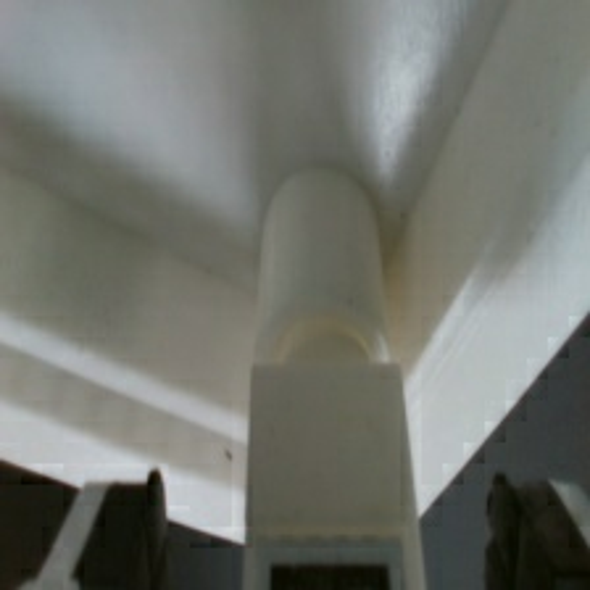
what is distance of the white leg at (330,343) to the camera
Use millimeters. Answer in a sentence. Relative to the camera, the white leg at (330,343) sits at a depth of 92 mm.
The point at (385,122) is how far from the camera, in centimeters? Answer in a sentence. The estimated depth of the point at (385,122) from the camera is 10.3 cm.
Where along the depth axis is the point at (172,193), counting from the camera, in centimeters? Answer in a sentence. The depth of the point at (172,193) is 11.5 cm.
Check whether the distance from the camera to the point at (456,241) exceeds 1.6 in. Yes.
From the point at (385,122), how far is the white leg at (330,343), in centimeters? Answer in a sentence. The real-world distance between the point at (385,122) and the white leg at (330,343) is approximately 3.5 cm.
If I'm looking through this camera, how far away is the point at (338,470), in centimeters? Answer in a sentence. Measured from the camera, the point at (338,470) is 6.8 cm away.
